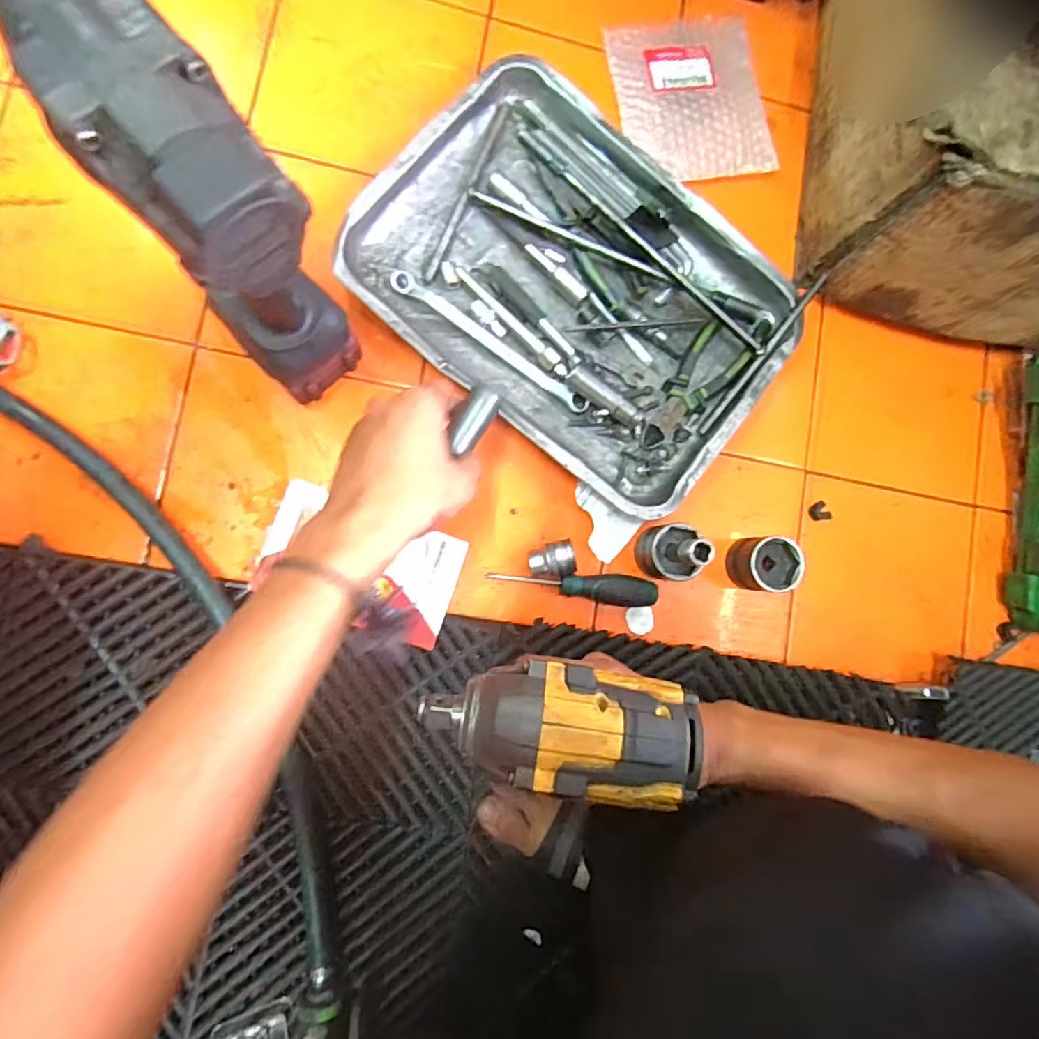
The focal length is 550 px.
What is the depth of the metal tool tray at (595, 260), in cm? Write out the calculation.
Edge pixels: (408, 144), (739, 430)
Actual size across the line of sight ~ 41.5 cm
Apparent size = sqrt((739 - 408)**2 + (430 - 144)**2) = 437 px
Depth = focal length * actual size / apparent size = 550 * 41.5 / 437 = 52.2 cm
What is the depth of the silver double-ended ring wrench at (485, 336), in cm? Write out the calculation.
Edge pixels: (389, 274), (587, 408)
Actual size across the line of sight ~ 22.0 cm
Apparent size = sqrt((587 - 389)**2 + (408 - 274)**2) = 239 px
Depth = focal length * actual size / apparent size = 550 * 22.0 / 239 = 50.6 cm
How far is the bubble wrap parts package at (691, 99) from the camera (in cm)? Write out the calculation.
Edge pixels: (676, 21), (709, 180)
Actual size across the line of sight ~ 16.9 cm
Apparent size = sqrt((709 - 676)**2 + (180 - 21)**2) = 162 px
Depth = focal length * actual size / apparent size = 550 * 16.9 / 162 = 57.4 cm
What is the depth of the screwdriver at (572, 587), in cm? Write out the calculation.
Edge pixels: (488, 573), (655, 604)
Actual size across the line of sight ~ 15.7 cm
Apparent size = sqrt((655 - 488)**2 + (604 - 573)**2) = 170 px
Depth = focal length * actual size / apparent size = 550 * 15.7 / 170 = 50.8 cm
